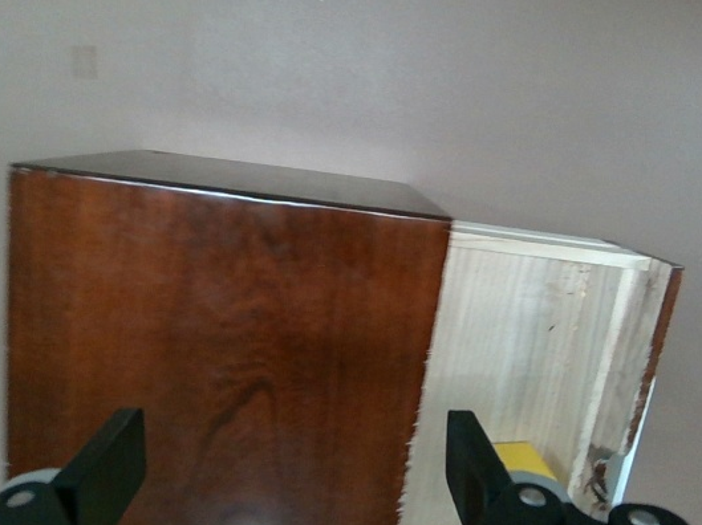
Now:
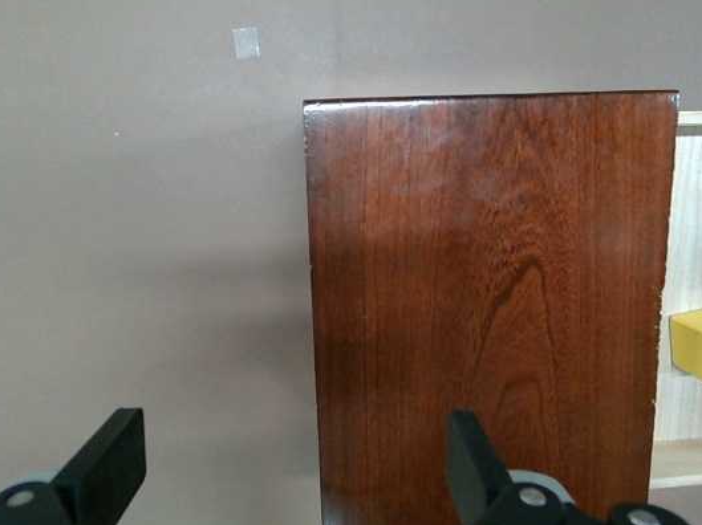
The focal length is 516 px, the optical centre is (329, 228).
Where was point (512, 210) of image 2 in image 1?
[243, 324]
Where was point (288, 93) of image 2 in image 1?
[125, 123]
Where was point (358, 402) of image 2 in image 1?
hidden
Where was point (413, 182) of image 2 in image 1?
[129, 274]
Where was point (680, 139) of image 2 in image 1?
[506, 258]
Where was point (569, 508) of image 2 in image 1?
on the gripper
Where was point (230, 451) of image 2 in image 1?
hidden
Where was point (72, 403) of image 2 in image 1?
out of view
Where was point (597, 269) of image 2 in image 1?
[338, 405]
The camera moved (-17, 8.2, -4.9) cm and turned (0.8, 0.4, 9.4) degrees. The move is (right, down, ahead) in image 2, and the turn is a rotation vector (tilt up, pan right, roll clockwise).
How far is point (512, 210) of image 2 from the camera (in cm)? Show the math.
Match in image 1: (243, 324)
Lens distortion: small
Without the rotation = (243, 324) rotated by (-0.8, -0.4, -9.4) degrees = (257, 345)
Disparity in x = 257 - 512 = -255 px
Pixels from centre = 257 - 329 = -72 px
Depth = (focal length * move right - pixels from centre * move ahead) / disparity = (516 * (-17) - (-72) * (-4.9)) / (-255) = (-8772 - 352.8) / (-255) = -9124.8 / (-255) = 35.8 cm
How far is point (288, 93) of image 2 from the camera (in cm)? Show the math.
Match in image 1: (125, 123)
Lens distortion: small
Without the rotation = (125, 123) rotated by (-0.8, -0.4, -9.4) degrees = (107, 165)
Disparity in x = 107 - 288 = -181 px
Pixels from centre = 107 - 329 = -222 px
Depth = (focal length * move right - pixels from centre * move ahead) / disparity = (516 * (-17) - (-222) * (-4.9)) / (-181) = (-8772 - 1087.8) / (-181) = -9859.8 / (-181) = 54.5 cm
